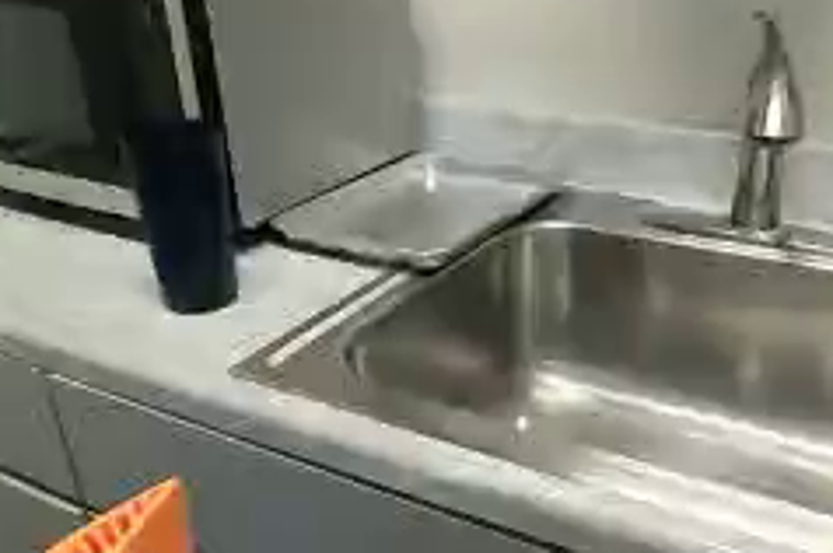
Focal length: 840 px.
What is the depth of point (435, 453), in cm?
59.8
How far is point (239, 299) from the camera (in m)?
0.817
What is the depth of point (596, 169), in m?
1.093
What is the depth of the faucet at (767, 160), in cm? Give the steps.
Actual size ~ 19.3 cm
Edges: (759, 228), (783, 44)
Size in pixels = sqrt((783 - 759)**2 + (228 - 44)**2) = 186 px
Distance from the camera = focal length * actual size / size in pixels = 840 * 19.3 / 186 = 87.2 cm
